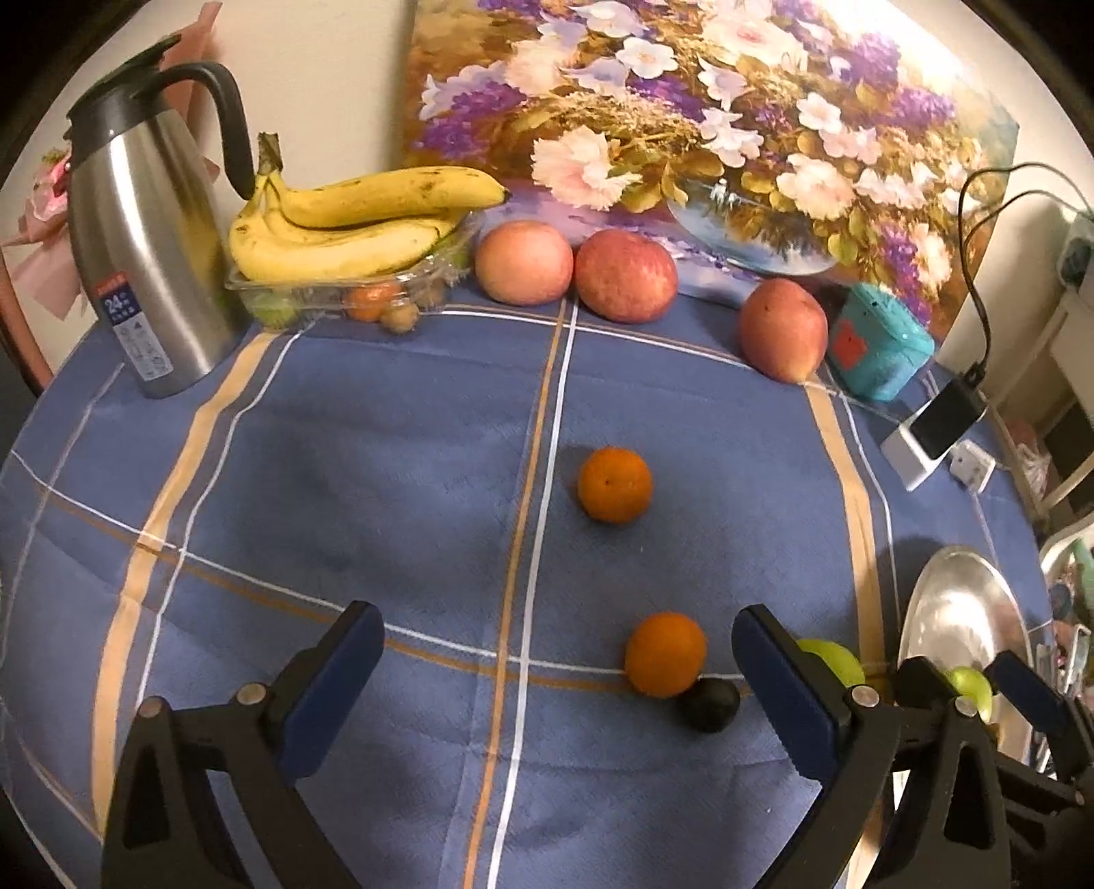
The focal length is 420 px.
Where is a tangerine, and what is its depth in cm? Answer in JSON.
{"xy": [613, 479], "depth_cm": 19.2}
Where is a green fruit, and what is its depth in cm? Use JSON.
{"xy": [841, 662], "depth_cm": 14.6}
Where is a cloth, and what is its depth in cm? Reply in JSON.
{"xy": [491, 668], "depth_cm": 16.5}
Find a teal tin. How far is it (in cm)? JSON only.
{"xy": [879, 344], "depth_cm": 25.7}
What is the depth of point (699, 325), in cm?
31.4
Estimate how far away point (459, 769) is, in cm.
14.0
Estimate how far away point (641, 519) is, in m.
0.212
